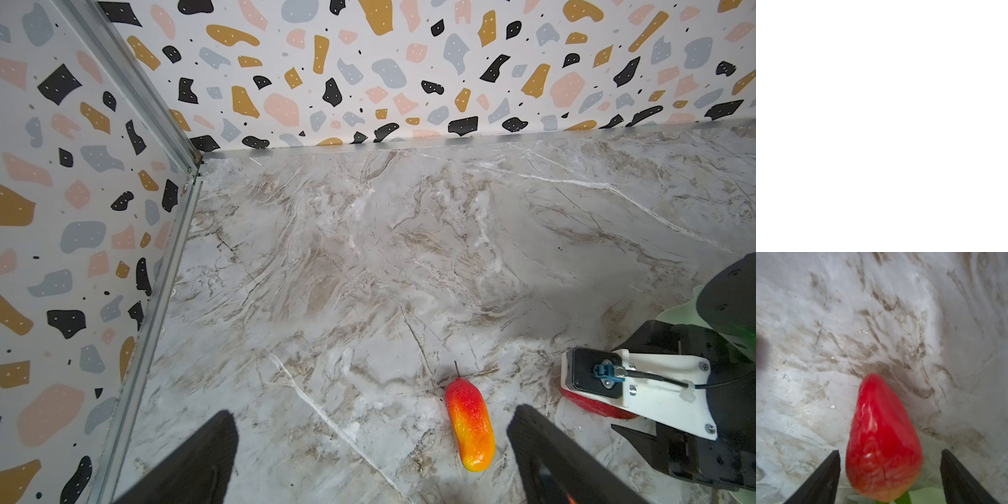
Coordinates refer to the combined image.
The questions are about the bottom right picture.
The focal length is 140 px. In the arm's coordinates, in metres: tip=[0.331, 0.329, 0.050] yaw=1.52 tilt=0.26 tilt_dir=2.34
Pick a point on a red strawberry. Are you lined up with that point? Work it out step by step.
Red strawberry: pixel (882, 439)
Going straight down, the gripper lands at: (889, 457)
Gap right in the picture ≈ -0.005 m
Gap up in the picture ≈ 0.018 m
Picture right, in the arm's axes = (cos(yaw), sin(yaw)) = (cos(1.52), sin(1.52)) = (0.051, 0.999)
Picture up, in the arm's axes = (-sin(yaw), cos(yaw)) = (-0.999, 0.051)
Move = gap right × picture right + gap up × picture up = -0.005 × (0.051, 0.999) + 0.018 × (-0.999, 0.051) = (-0.018, -0.004) m
Goal = tip + move = (0.331, 0.329) + (-0.018, -0.004) = (0.313, 0.325) m
Distance to move = √((-0.018)² + (-0.004)²) = 0.018 m
Lined up (within 0.02 m)? 0.018 < 0.02, so yes
